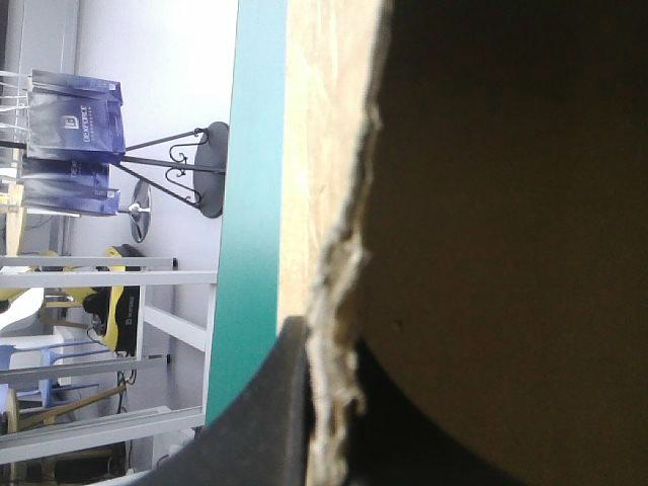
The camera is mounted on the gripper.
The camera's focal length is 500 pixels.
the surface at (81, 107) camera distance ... 241.1 centimeters
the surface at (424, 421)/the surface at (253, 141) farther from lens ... The surface at (253, 141)
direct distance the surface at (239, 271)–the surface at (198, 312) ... 238.7 centimeters
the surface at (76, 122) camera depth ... 239.5 centimeters
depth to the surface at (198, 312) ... 282.0 centimeters
